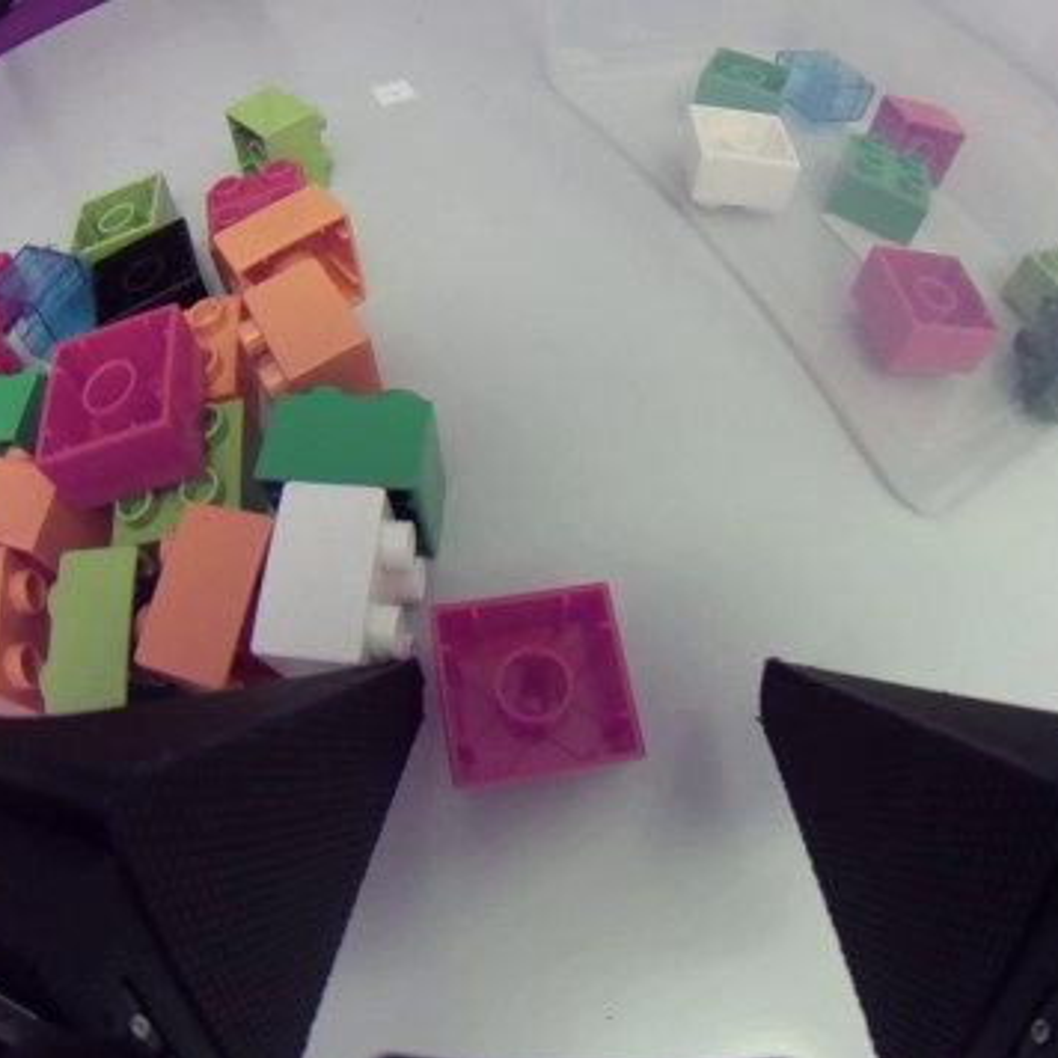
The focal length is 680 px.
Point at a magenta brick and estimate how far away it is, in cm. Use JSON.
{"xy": [533, 685], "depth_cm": 11.0}
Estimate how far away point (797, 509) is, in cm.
15.6
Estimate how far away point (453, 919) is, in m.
0.107
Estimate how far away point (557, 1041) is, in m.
0.097
